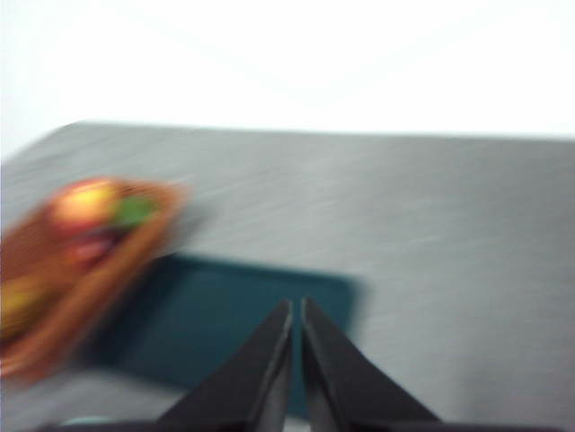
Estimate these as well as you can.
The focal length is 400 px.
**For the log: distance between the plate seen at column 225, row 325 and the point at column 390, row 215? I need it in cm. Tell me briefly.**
~26.2 centimetres

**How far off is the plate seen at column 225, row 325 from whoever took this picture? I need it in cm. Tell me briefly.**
About 43.1 centimetres.

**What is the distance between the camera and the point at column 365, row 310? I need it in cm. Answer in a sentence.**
Its depth is about 42.8 centimetres.

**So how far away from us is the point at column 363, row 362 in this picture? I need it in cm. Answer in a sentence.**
The camera is 8.4 centimetres from the point at column 363, row 362.

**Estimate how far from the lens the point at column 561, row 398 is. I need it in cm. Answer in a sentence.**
It's 33.4 centimetres away.

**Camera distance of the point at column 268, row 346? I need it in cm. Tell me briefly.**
About 9.1 centimetres from the camera.

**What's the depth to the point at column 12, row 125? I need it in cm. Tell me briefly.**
Somewhere near 101.2 centimetres.

